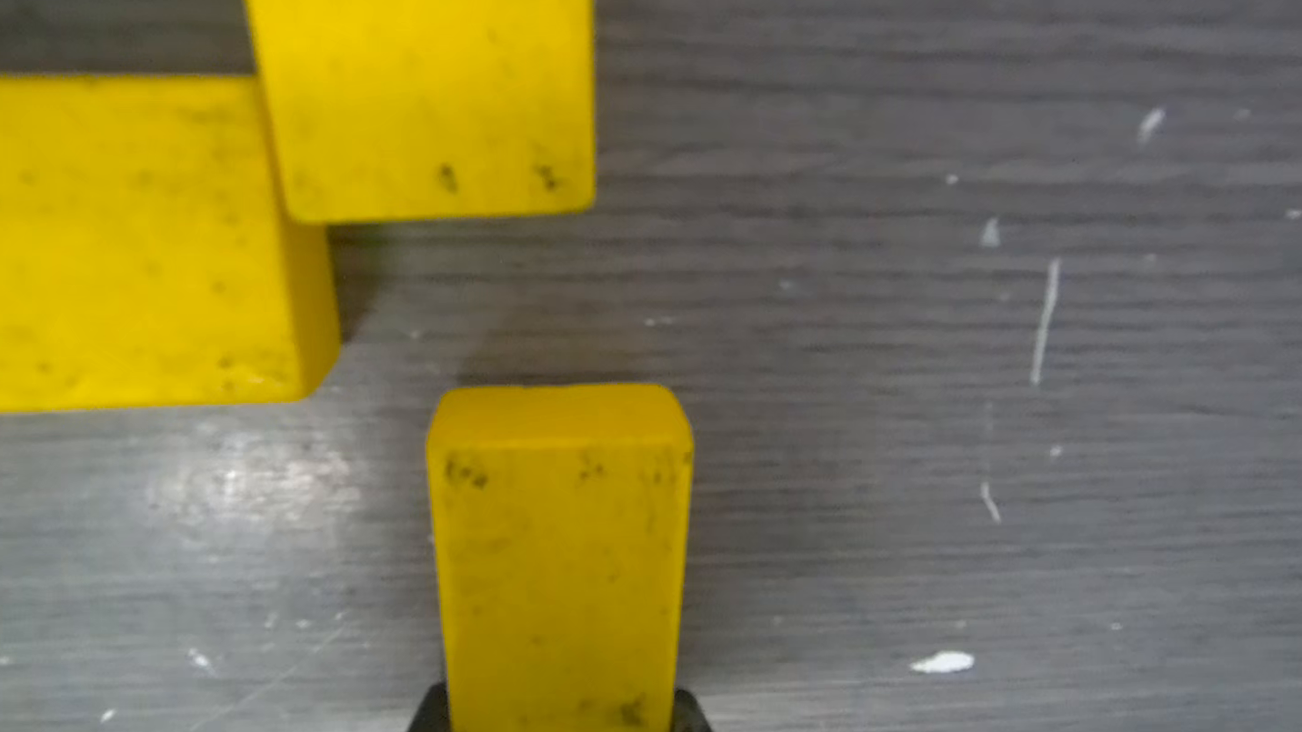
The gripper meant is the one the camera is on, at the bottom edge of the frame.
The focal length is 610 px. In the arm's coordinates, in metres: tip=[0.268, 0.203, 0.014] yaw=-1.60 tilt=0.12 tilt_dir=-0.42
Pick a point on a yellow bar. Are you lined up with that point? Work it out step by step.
Yellow bar: pixel (562, 468)
Going straight down, the gripper lands at: (595, 716)
Error right in the image ≈ -0.004 m
Error up in the image ≈ 0.048 m
Image right, in the arm's axes = (cos(yaw), sin(yaw)) = (cos(-1.60), sin(-1.60)) = (-0.029, -1.000)
Image up, in the arm's axes = (-sin(yaw), cos(yaw)) = (1.000, -0.029)
Move = error right × image right + error up × image up = -0.004 × (-0.029, -1.000) + 0.048 × (1.000, -0.029) = (0.048, 0.003) m
New position = tip + move = (0.268, 0.203) + (0.048, 0.003) = (0.316, 0.206) m
Length of the move = √(0.048² + 0.003²) = 0.048 m
Lined up (within 0.02 m)? 0.048 ≥ 0.02, so no
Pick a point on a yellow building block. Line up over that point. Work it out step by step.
Yellow building block: pixel (10, 241)
Going straight down, the gripper lands at: (595, 716)
Error right in the image ≈ -0.054 m
Error up in the image ≈ 0.071 m
Image right, in the arm's axes = (cos(yaw), sin(yaw)) = (cos(-1.60), sin(-1.60)) = (-0.029, -1.000)
Image up, in the arm's axes = (-sin(yaw), cos(yaw)) = (1.000, -0.029)
Move = error right × image right + error up × image up = -0.054 × (-0.029, -1.000) + 0.071 × (1.000, -0.029) = (0.073, 0.052) m
New position = tip + move = (0.268, 0.203) + (0.073, 0.052) = (0.341, 0.255) m
Length of the move = √(0.073² + 0.052²) = 0.090 m
Lined up before the move (within 0.02 m)? 0.090 ≥ 0.02, so no
